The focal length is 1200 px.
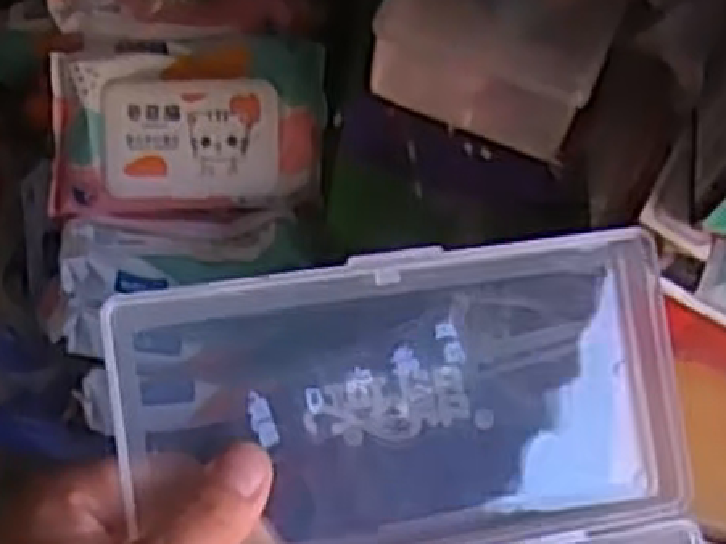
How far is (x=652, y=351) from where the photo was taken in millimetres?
396

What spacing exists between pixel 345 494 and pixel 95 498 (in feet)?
0.980

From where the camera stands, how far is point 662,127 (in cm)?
50.8

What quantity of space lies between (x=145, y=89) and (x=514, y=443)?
0.267 meters

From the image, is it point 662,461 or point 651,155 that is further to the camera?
point 651,155

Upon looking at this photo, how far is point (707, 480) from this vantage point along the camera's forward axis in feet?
1.698

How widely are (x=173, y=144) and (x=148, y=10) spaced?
0.250 ft

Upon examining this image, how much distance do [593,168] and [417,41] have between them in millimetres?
92

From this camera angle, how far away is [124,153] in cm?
63.4

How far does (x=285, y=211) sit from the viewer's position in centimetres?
66.4

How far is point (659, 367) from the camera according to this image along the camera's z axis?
1.297 feet

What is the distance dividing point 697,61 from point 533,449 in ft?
0.627

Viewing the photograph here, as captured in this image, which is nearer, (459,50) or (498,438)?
(459,50)

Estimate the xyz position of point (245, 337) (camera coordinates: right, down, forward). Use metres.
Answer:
(-0.065, 0.036, 0.663)

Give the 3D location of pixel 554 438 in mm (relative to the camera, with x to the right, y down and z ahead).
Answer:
(87, 76, 565)

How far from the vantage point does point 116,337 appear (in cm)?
33.5

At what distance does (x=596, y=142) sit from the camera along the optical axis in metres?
0.527

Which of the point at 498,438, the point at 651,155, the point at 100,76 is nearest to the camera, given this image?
the point at 651,155

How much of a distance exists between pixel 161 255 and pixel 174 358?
5.8cm

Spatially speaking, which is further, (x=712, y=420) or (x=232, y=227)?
(x=232, y=227)

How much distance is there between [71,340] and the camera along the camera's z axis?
628 millimetres

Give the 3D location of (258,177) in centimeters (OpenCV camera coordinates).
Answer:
(-5.7, -5.1, 64.5)

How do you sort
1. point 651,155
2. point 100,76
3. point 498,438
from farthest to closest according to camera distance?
1. point 100,76
2. point 498,438
3. point 651,155
